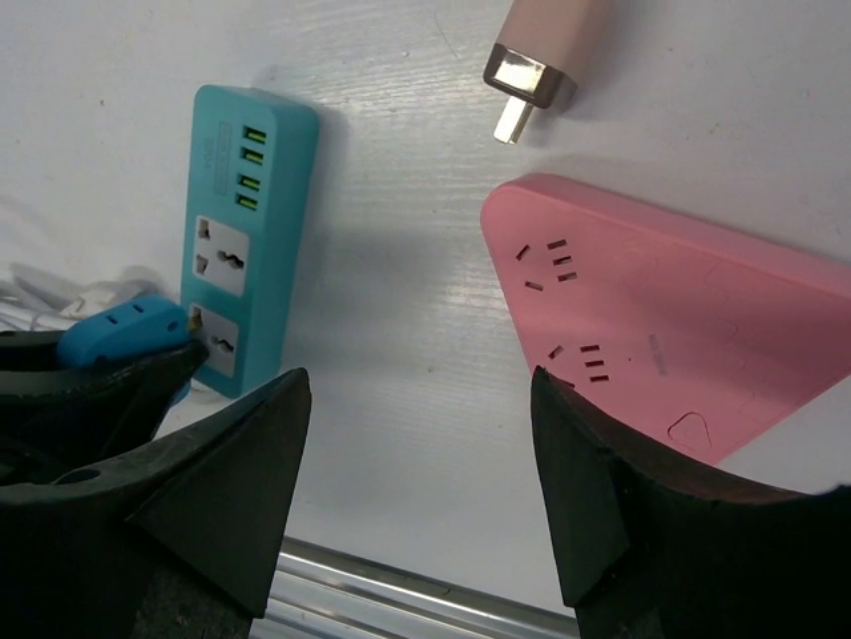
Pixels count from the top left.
If this photo were rotated 90 degrees clockwise, would the power strip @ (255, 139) end up nearer the bottom or top?
top
From the camera's view, to catch the plug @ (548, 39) before it topples sideways into the power strip, put the support on its left or right side?
left
To line up the gripper with the plug, which way, left or right, should the gripper be moved in the camera's view?
right
